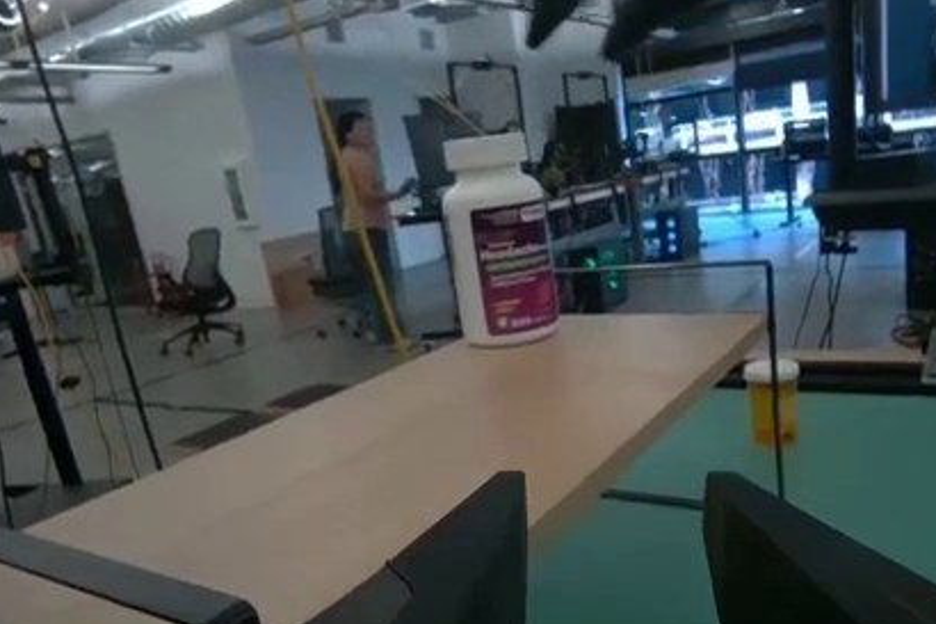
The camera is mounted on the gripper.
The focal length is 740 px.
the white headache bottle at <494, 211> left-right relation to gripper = left
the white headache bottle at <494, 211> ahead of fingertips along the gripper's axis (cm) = 37
